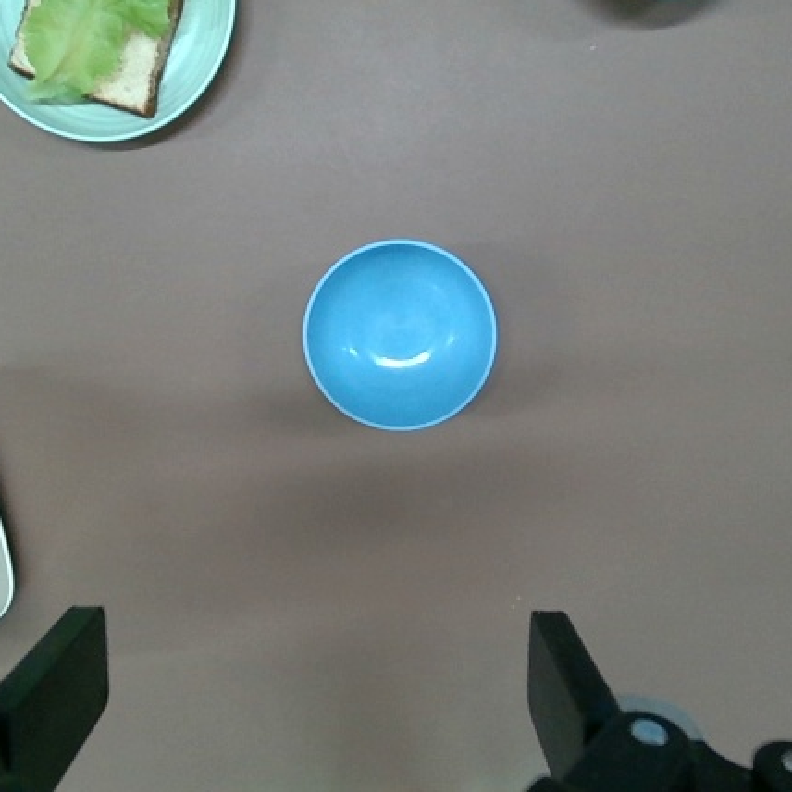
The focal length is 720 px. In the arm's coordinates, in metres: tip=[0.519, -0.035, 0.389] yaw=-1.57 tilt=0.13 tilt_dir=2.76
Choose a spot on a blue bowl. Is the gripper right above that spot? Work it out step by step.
Blue bowl: pixel (400, 321)
Where the gripper would land: (378, 331)
Error right in the image ≈ 0.017 m
Error up in the image ≈ 0.008 m
Image right, in the arm's axes = (cos(yaw), sin(yaw)) = (cos(-1.57), sin(-1.57)) = (0.001, -1.000)
Image up, in the arm's axes = (-sin(yaw), cos(yaw)) = (1.000, 0.001)
Move = error right × image right + error up × image up = 0.017 × (0.001, -1.000) + 0.008 × (1.000, 0.001) = (0.008, -0.017) m
Goal = tip + move = (0.519, -0.035) + (0.008, -0.017) = (0.527, -0.052) m
Length of the move = √(0.008² + (-0.017)²) = 0.019 m
Lined up (within 0.02 m)? 0.019 < 0.02, so yes
